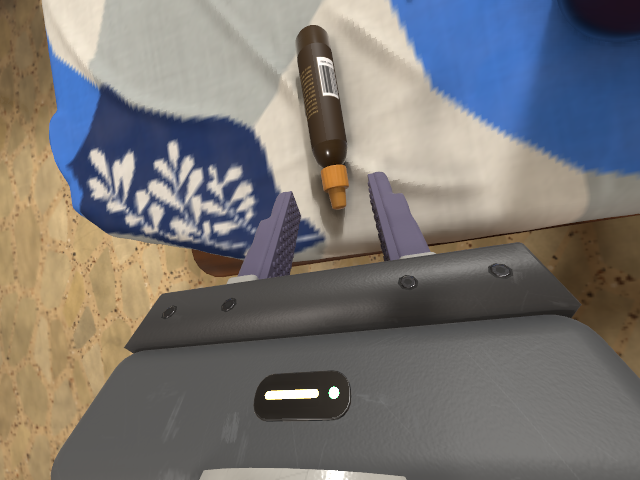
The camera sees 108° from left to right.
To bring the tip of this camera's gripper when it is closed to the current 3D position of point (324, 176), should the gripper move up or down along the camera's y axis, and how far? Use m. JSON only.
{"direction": "up", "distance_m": 0.019}

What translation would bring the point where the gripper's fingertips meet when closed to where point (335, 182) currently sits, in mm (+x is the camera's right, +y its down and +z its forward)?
(4, -14, 20)

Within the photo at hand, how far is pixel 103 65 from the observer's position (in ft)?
0.778

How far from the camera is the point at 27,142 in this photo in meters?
1.035

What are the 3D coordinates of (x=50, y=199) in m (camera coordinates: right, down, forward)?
(-1.175, -0.177, 1.013)

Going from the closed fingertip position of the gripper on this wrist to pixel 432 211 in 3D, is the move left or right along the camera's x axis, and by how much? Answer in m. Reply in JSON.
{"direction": "right", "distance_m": 0.079}

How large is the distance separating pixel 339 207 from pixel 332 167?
3.0cm

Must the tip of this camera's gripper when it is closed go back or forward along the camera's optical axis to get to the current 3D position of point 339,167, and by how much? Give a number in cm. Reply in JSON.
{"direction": "forward", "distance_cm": 2.1}

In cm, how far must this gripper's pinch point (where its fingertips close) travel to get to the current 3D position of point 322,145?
4.4

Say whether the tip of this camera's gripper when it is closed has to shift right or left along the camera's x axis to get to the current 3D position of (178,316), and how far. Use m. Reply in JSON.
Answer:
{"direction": "left", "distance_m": 0.050}

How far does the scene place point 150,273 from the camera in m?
0.919

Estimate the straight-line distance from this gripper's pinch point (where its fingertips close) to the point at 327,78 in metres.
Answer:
0.091

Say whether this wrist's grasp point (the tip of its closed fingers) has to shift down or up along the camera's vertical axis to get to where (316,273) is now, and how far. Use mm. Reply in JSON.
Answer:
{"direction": "down", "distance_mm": 38}

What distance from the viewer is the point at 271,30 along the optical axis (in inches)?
7.98

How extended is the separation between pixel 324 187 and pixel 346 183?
1.7 cm

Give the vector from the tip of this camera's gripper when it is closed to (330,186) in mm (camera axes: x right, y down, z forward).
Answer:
(0, -11, 21)

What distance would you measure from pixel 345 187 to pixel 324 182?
0.054ft

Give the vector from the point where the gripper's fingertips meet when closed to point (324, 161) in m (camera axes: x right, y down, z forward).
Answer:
(-0.004, -0.030, 0.023)

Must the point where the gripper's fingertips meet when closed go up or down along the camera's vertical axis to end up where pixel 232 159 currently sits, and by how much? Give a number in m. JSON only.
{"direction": "up", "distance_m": 0.045}

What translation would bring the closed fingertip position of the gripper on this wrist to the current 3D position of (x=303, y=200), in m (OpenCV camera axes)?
(-0.022, -0.006, 0.050)
